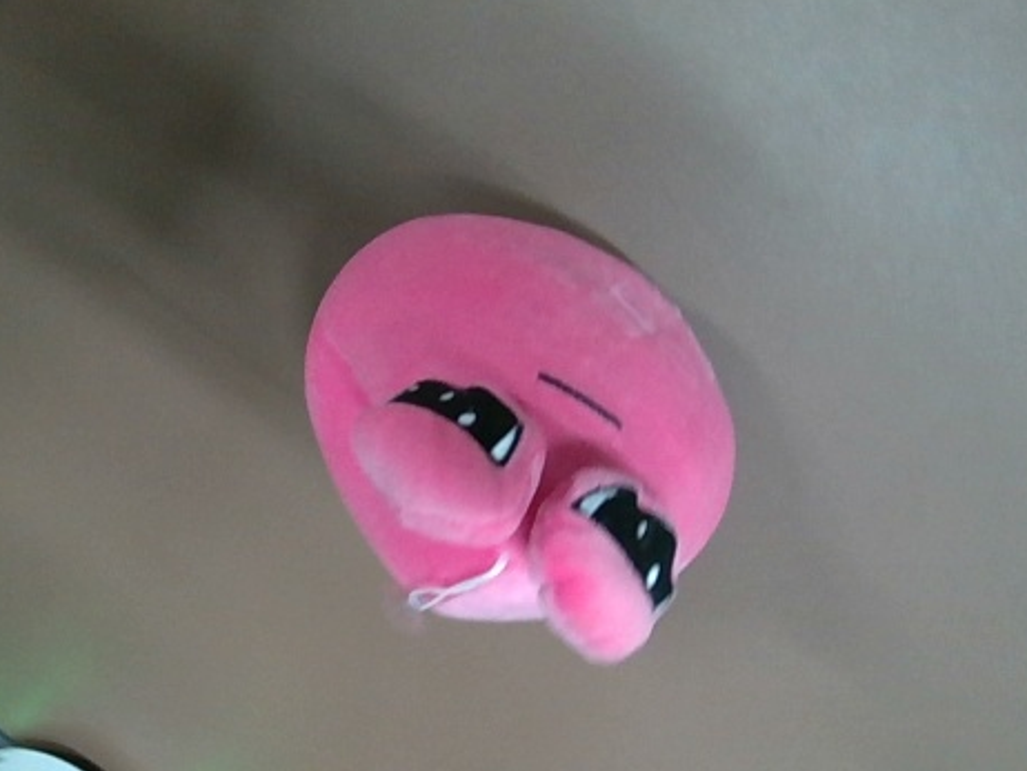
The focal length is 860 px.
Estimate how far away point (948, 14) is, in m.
0.32
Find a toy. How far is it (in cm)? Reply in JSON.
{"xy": [523, 425], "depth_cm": 26.5}
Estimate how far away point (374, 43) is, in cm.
37.5
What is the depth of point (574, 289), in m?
0.31
